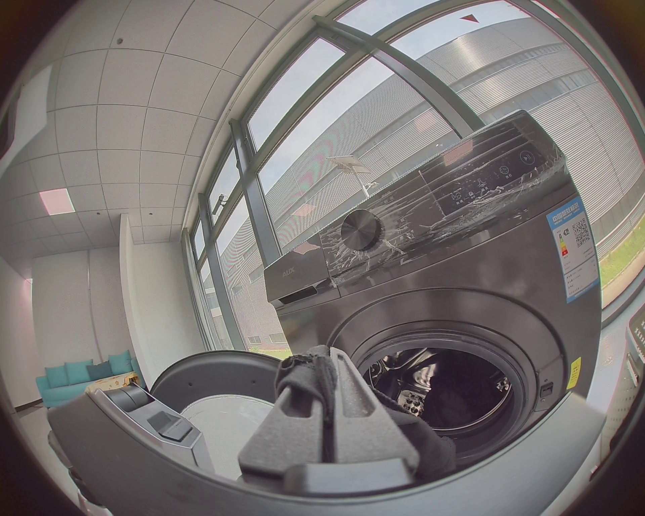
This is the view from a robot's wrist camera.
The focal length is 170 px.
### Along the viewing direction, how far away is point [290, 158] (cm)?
129.6

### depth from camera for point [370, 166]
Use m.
0.906

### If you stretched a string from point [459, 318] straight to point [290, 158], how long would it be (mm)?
1487

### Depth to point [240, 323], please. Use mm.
2038

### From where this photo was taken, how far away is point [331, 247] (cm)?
28.6

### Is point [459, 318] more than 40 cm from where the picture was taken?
No.

